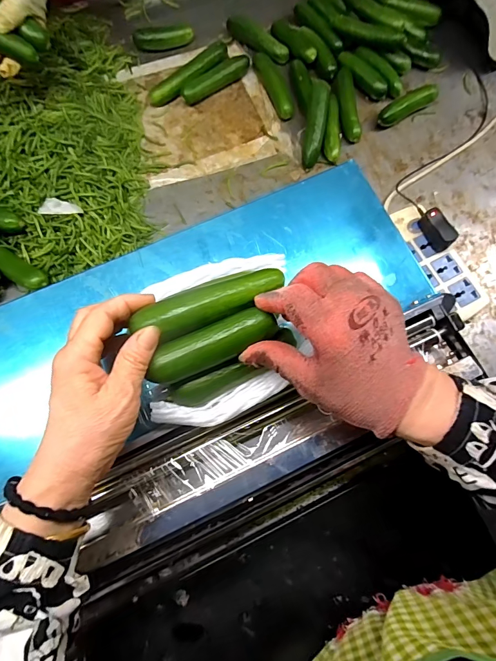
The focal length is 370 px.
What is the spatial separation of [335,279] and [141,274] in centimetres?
20.1

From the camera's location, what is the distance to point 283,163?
588 millimetres

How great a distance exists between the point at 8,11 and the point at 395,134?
0.569 meters

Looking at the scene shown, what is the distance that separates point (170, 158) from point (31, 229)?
23.7 centimetres

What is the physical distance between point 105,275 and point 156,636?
0.338 metres

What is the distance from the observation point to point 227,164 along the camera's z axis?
0.590 metres

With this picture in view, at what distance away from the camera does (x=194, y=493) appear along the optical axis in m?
0.312

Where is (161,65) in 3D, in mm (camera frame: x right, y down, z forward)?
(-152, -466, 642)

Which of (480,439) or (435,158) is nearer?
(480,439)

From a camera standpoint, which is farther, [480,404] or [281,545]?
[281,545]

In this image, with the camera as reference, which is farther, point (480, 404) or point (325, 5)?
point (325, 5)

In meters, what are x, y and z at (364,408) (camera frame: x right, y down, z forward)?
(0.078, 0.052, 0.244)

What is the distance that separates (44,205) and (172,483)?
1.453 ft

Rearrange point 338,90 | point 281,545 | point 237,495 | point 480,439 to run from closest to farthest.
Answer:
point 480,439 → point 237,495 → point 281,545 → point 338,90

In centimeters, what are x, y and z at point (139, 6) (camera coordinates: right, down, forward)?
(-19.7, -59.0, 66.4)

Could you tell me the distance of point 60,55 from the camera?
609mm

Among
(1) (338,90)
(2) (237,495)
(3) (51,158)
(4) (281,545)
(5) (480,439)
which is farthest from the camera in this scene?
(1) (338,90)

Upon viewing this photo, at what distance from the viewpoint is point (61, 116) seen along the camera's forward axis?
559 mm

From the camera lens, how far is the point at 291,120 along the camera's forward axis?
611mm

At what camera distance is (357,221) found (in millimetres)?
378

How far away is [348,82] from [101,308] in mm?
574

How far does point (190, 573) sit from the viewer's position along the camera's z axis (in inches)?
13.49

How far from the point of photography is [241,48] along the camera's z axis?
0.644 metres
